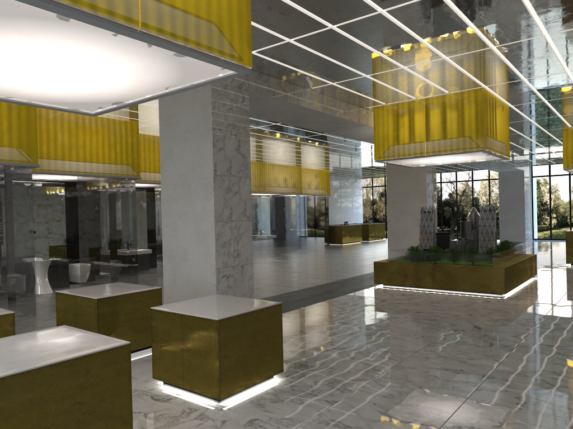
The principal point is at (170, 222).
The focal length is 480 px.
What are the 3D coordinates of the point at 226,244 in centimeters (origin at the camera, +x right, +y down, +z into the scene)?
(123, 51, 1042)

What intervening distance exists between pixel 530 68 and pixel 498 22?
4.06 metres

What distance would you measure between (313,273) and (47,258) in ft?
35.4

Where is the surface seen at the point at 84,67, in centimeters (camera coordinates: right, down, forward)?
(-94, -170, 525)

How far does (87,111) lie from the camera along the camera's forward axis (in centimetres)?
737

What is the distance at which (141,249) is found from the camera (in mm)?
21765

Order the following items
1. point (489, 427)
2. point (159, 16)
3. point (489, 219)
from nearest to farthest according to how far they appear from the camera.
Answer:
point (159, 16) → point (489, 427) → point (489, 219)

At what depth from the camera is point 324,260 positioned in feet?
82.8

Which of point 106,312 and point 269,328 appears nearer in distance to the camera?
point 269,328

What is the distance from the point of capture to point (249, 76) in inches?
436

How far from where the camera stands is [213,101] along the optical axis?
33.3 ft

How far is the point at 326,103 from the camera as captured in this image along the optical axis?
13744 millimetres

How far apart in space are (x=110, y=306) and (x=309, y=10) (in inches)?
238

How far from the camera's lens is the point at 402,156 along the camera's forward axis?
14894 mm

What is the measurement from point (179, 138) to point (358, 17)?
4.30 metres

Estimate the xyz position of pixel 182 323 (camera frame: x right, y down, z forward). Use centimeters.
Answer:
(16, 140, 660)

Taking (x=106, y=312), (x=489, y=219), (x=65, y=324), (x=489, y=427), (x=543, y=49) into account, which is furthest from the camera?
(x=489, y=219)

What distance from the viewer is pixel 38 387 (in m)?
4.34

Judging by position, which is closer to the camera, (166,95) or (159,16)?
(159,16)

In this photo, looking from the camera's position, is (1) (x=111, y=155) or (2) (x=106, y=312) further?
(1) (x=111, y=155)

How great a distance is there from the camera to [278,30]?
8837 millimetres

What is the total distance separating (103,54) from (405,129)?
12817 mm

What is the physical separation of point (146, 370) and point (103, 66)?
15.9 feet
